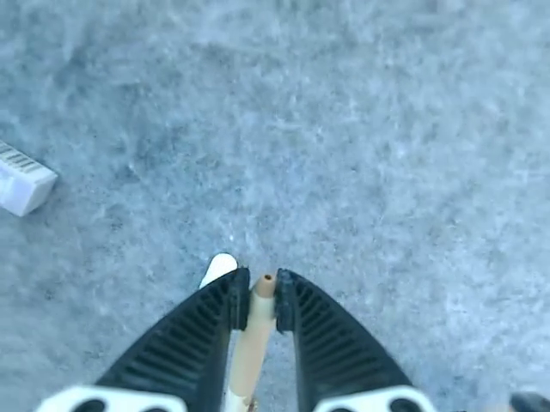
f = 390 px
<question>How far is the surface at (125,202) from where the picture was taken?
A: 0.737 meters
B: 0.158 meters
C: 0.441 meters
D: 0.264 meters</question>
<answer>B</answer>
<question>Tell me the distance between the surface at (52,236) and the surface at (265,210).
A: 0.092 meters
B: 0.134 meters
C: 0.196 meters</question>
<answer>A</answer>
<question>Please report the distance between the lens and the surface at (63,259).
A: 0.256 meters
B: 0.169 meters
C: 0.386 meters
D: 0.112 meters</question>
<answer>B</answer>
